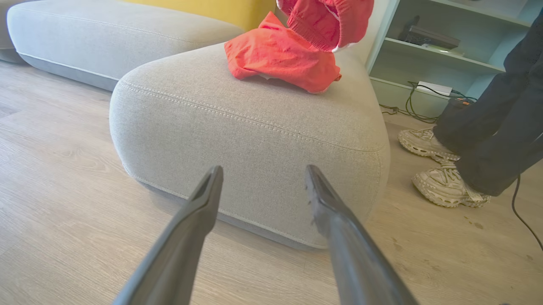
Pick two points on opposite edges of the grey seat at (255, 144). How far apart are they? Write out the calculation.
Real span ≈ 55.2 cm
Edges: (111, 136), (390, 152)
Apparent span = √((390 - 111)² + (152 - 136)²) = 279 px
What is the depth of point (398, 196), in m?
0.756
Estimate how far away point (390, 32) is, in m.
1.348
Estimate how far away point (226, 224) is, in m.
0.559
